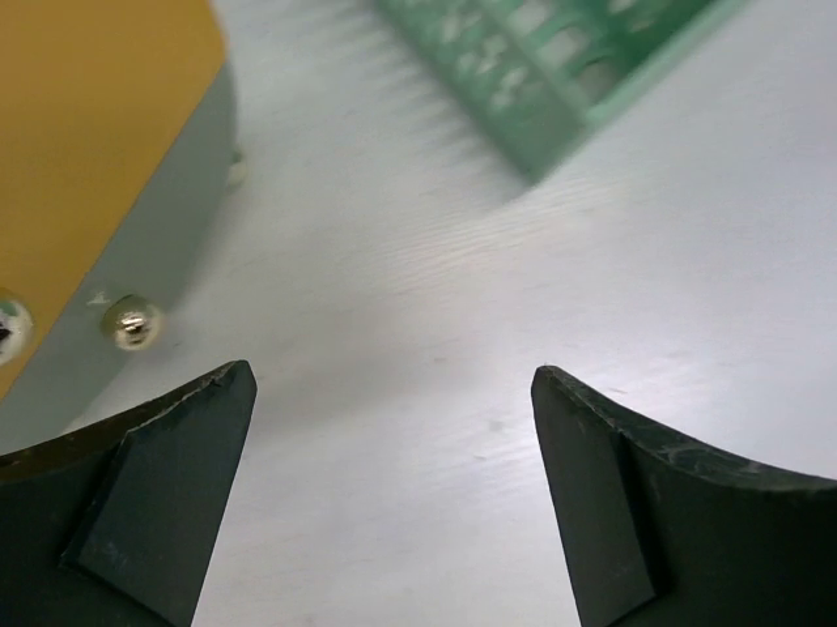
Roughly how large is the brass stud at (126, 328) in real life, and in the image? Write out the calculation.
Real span ≈ 2.2 cm
Edge pixels: (114, 343), (150, 303)
Span in pixels = sqrt((150 - 114)^2 + (343 - 303)^2) = 54 px
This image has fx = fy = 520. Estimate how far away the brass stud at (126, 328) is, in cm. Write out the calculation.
Distance from the camera = focal length * real span / span in pixels = 520 * 2.2 / 54 = 21.2 cm
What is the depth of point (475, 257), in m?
0.279
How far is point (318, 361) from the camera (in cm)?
27.7
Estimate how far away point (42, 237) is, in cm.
15.0
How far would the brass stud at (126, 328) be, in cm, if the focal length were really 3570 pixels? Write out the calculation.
Distance from the camera = focal length * real span / span in pixels = 3570 * 2.2 / 54 = 145.4 cm
